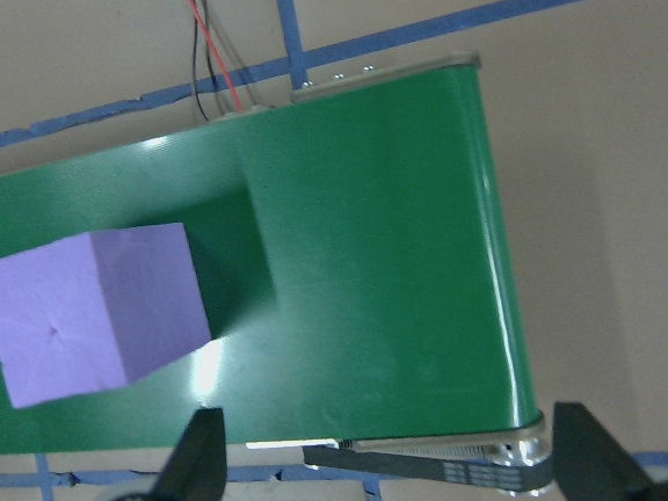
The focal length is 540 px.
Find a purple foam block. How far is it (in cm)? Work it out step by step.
Location: (92, 310)
Edges: (76, 235), (114, 386)
Span in the image = sqrt((114 - 76)^2 + (386 - 235)^2) = 156 px
Real span: about 6.1 cm
Distance from the camera = focal length * real span / span in the image = 540 * 6.1 / 156 = 21.1 cm
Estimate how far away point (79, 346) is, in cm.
21.3
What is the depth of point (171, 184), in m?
0.256
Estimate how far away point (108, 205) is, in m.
0.266
